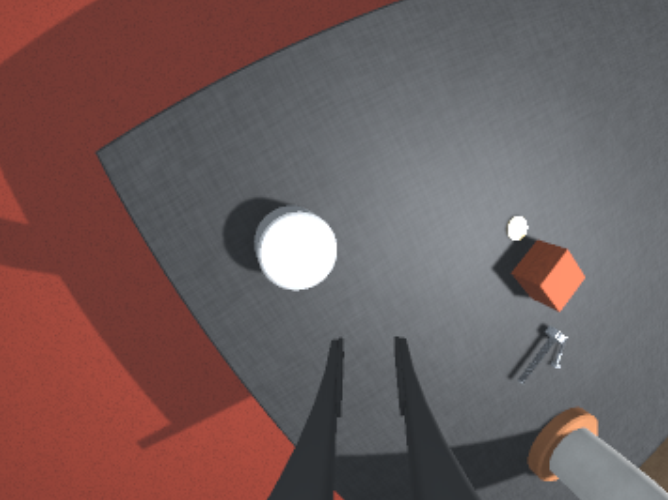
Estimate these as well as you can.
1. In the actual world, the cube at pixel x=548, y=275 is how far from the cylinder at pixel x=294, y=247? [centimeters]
It's about 18.7 cm.
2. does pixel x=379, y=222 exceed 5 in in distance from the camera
Yes
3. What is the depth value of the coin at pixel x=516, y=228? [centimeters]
Around 31.2 cm.
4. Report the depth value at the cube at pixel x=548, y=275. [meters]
Estimated at 0.289 m.
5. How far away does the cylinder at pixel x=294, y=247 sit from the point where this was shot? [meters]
Somewhere near 0.243 m.
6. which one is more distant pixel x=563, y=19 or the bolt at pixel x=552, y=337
the bolt at pixel x=552, y=337
